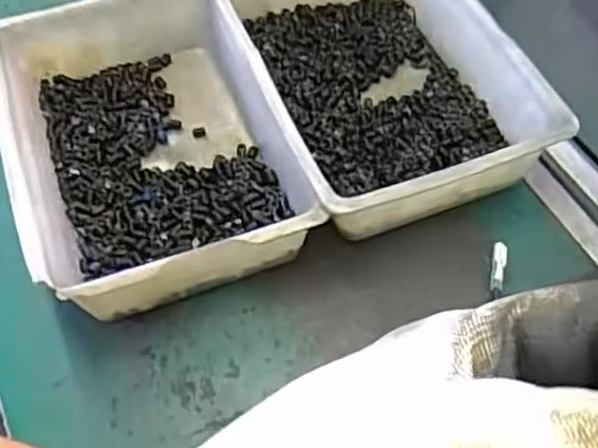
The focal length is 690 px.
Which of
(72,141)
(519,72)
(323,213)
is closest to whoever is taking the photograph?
(323,213)

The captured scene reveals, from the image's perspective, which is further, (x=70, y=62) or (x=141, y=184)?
(x=70, y=62)

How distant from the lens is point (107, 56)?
448mm

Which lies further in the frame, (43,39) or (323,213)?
(43,39)

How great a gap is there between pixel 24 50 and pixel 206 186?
0.154 meters

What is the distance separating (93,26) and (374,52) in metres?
0.175

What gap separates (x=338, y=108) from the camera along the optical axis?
40.5 centimetres

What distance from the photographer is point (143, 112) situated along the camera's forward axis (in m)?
0.429

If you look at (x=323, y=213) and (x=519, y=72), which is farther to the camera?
(x=519, y=72)

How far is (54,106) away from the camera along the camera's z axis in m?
0.432

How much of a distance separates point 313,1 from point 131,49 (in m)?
0.122

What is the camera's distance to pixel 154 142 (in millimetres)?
421

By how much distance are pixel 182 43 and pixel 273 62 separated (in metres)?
0.068

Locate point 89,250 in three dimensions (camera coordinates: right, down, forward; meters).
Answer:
(-0.112, 0.015, 0.374)

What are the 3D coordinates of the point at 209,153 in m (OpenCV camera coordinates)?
(-0.053, -0.042, 0.413)

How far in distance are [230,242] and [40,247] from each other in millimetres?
87

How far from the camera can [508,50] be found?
1.246 ft

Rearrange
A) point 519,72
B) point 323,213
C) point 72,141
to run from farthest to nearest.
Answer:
1. point 72,141
2. point 519,72
3. point 323,213

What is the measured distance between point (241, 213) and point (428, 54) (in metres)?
0.165

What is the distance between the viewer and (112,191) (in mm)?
391

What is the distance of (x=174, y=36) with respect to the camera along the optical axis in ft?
1.472

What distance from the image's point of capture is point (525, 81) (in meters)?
0.375

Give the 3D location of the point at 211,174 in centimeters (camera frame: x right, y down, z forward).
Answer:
(-4.9, -2.8, 39.5)
